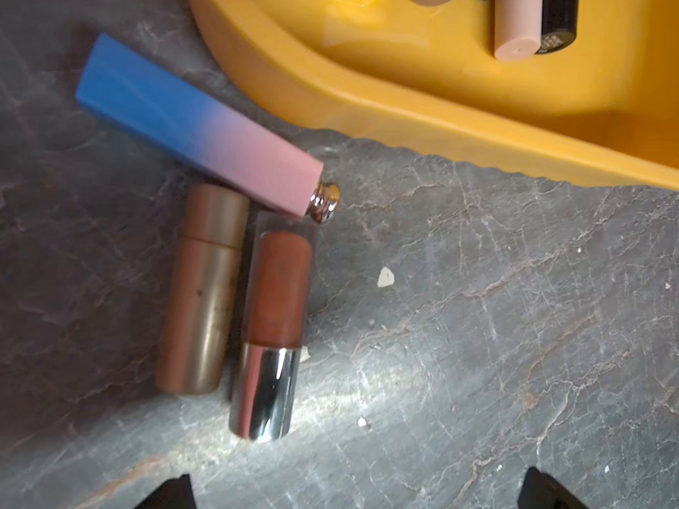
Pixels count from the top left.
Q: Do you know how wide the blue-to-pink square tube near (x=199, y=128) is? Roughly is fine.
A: About 0.02 m
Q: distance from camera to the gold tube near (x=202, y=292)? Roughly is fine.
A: About 0.11 m
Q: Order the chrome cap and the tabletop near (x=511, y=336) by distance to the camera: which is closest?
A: The chrome cap
